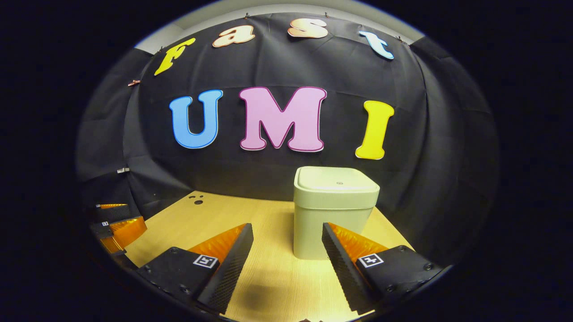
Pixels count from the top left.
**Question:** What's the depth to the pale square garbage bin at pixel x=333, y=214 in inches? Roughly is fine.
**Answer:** It's roughly 11 inches from the lens.

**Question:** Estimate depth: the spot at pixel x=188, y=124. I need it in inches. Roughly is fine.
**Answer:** About 21 inches from the camera.

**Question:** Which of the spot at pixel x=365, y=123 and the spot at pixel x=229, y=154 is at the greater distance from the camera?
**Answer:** The spot at pixel x=229, y=154 is deeper.

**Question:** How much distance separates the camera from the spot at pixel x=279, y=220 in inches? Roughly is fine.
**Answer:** Depth: 23 inches.

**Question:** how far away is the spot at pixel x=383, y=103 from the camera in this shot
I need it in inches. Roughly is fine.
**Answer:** The camera is 18 inches from the spot at pixel x=383, y=103.

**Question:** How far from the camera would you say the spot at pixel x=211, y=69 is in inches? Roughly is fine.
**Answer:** 18 inches from the camera.

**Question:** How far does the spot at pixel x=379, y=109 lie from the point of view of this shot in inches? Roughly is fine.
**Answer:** Its depth is about 19 inches.

